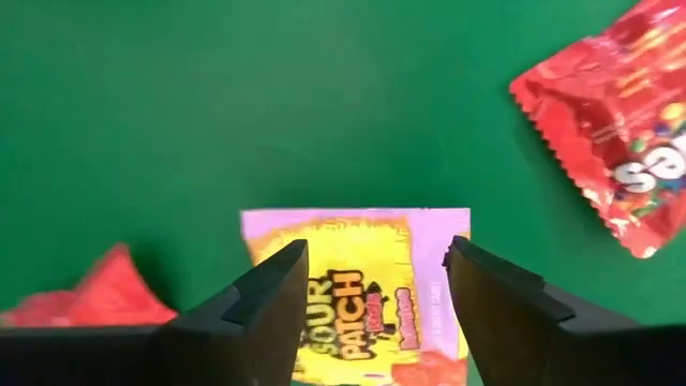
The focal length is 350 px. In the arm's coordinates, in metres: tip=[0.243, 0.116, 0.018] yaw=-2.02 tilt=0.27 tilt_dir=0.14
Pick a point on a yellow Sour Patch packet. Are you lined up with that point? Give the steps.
Yellow Sour Patch packet: pixel (359, 290)
Going straight down, the gripper lands at: (385, 238)
Error right in the image ≈ -0.009 m
Error up in the image ≈ -0.019 m
Image right, in the arm's axes = (cos(yaw), sin(yaw)) = (cos(-2.02), sin(-2.02)) = (-0.434, -0.901)
Image up, in the arm's axes = (-sin(yaw), cos(yaw)) = (0.901, -0.434)
Move = error right · image right + error up · image up = -0.009 · (-0.434, -0.901) + (-0.019) · (0.901, -0.434) = (-0.013, 0.016) m
Target = tip + move = (0.243, 0.116) + (-0.013, 0.016) = (0.230, 0.132) m
Length of the move = √((-0.013)² + 0.016²) = 0.021 m
Lined up (within 0.02 m)? 0.021 ≥ 0.02, so no
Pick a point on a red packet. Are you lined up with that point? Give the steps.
Red packet: pixel (616, 140)
Going straight down, the gripper lands at: (385, 238)
Error right in the image ≈ 0.075 m
Error up in the image ≈ 0.035 m
Image right, in the arm's axes = (cos(yaw), sin(yaw)) = (cos(-2.02), sin(-2.02)) = (-0.434, -0.901)
Image up, in the arm's axes = (-sin(yaw), cos(yaw)) = (0.901, -0.434)
Move = error right · image right + error up · image up = 0.075 · (-0.434, -0.901) + 0.035 · (0.901, -0.434) = (-0.001, -0.083) m
Target = tip + move = (0.243, 0.116) + (-0.001, -0.083) = (0.242, 0.033) m
Length of the move = √((-0.001)² + (-0.083)²) = 0.083 m
Lined up (within 0.02 m)? 0.083 ≥ 0.02, so no
